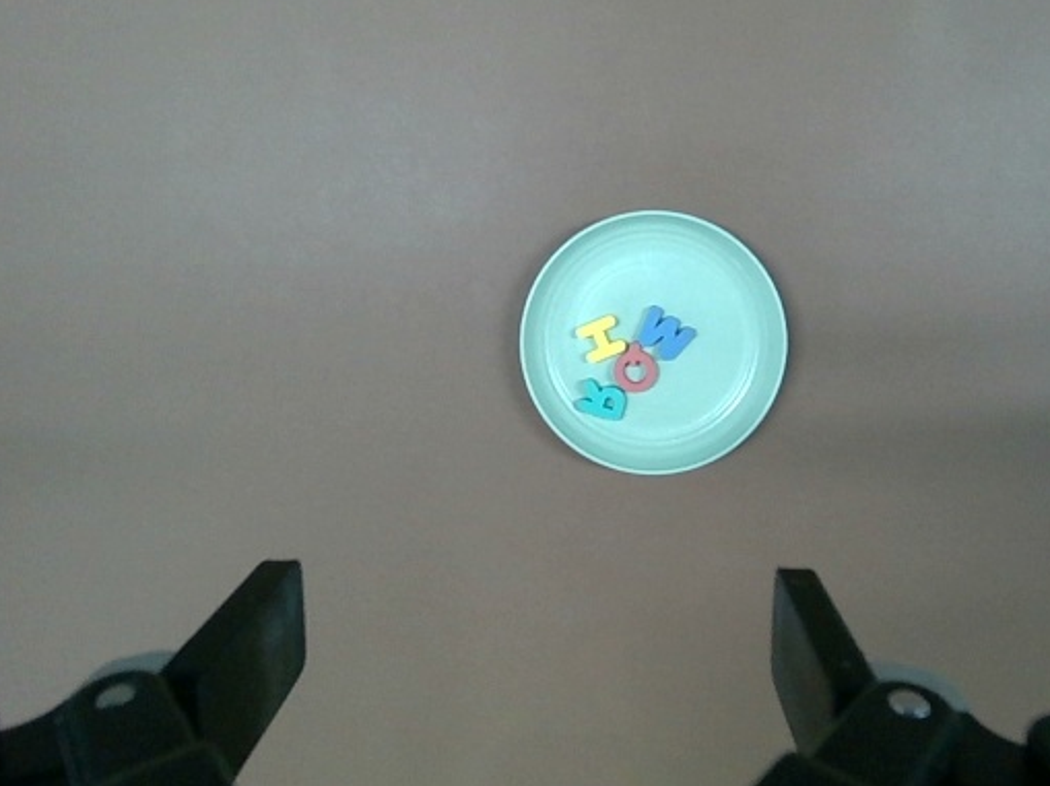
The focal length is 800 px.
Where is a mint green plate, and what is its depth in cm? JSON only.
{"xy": [636, 260], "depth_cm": 61.6}
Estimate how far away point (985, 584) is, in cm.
63.0
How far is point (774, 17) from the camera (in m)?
0.600
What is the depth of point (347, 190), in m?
0.626
